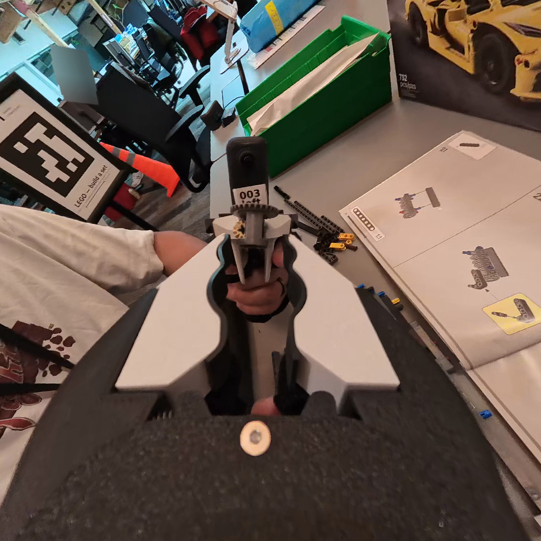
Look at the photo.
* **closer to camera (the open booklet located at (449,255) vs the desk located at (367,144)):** open booklet
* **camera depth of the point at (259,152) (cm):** 27
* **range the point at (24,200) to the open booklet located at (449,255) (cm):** 393
